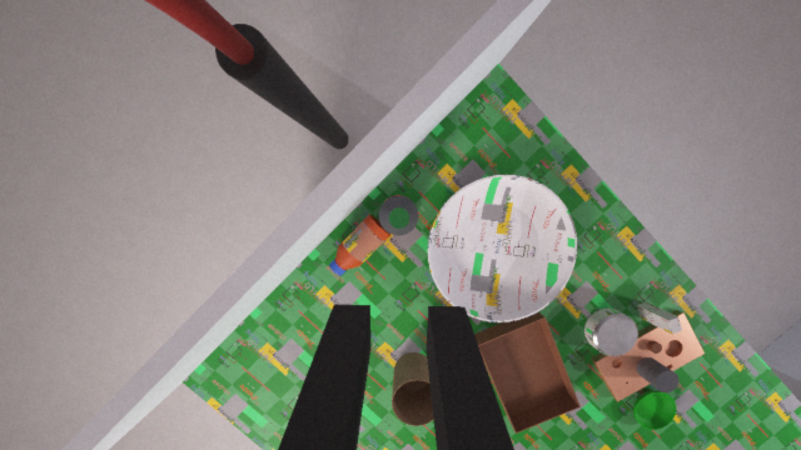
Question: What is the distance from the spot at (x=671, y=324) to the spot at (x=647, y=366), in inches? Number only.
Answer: 4.3

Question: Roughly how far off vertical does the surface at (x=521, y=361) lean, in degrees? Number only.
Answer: 90

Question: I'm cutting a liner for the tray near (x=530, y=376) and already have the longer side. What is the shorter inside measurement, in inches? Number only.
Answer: 5.1

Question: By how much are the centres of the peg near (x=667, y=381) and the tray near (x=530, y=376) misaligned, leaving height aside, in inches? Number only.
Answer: 9.6

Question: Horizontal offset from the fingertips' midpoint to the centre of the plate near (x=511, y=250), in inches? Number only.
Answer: 7.8

